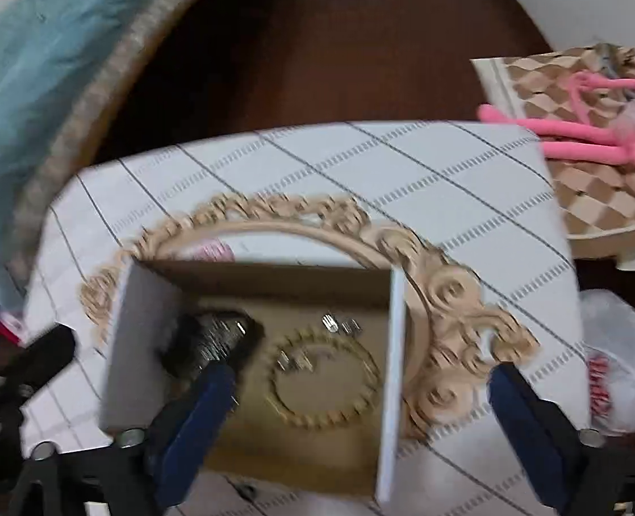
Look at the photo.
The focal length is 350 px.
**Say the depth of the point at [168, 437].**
0.074 m

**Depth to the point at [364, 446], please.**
0.204 m

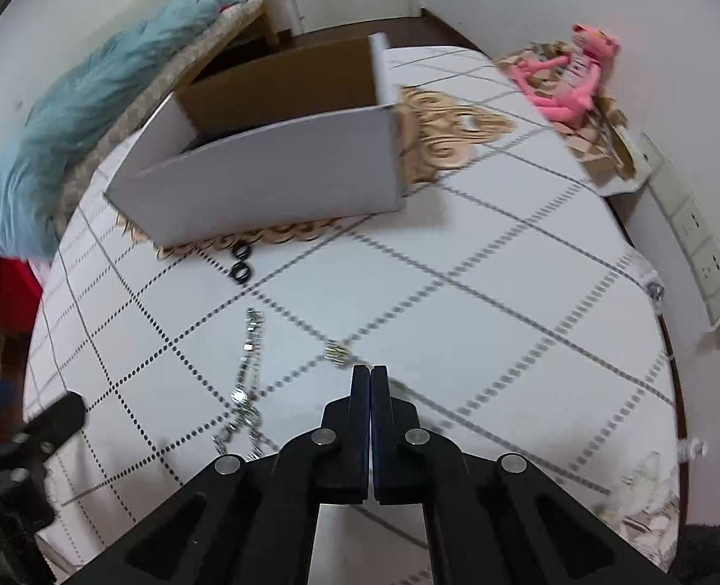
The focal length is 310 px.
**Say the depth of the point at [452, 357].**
0.135 m

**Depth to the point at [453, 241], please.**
0.161 m

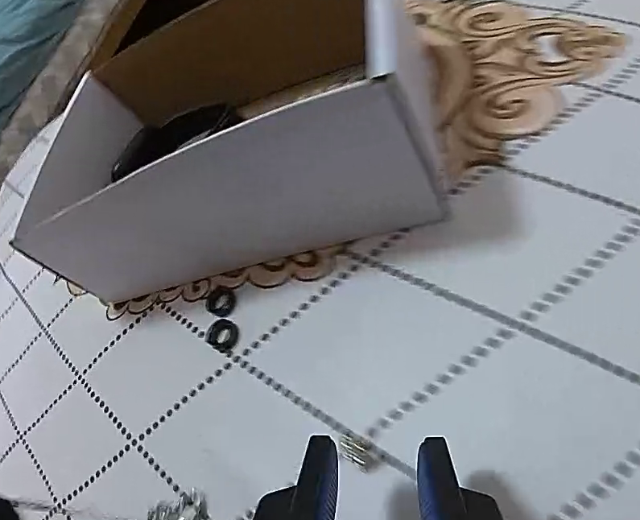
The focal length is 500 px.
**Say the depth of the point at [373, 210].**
0.179 m

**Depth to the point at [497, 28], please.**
0.228 m

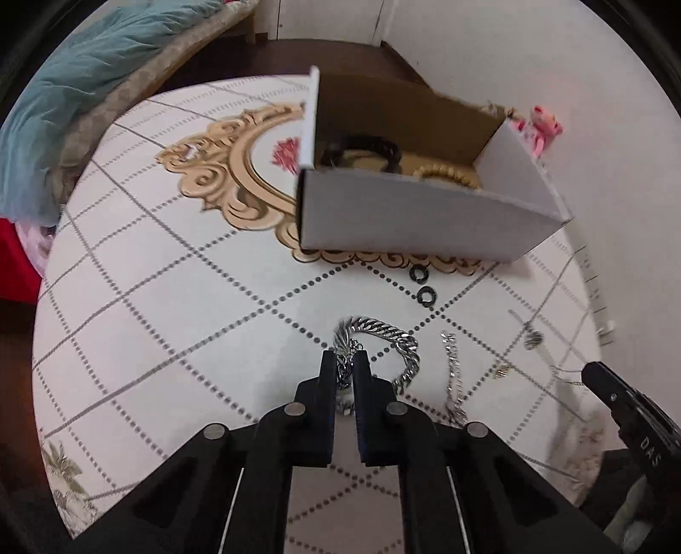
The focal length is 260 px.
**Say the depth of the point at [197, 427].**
0.115 m

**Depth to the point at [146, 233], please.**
0.150 m

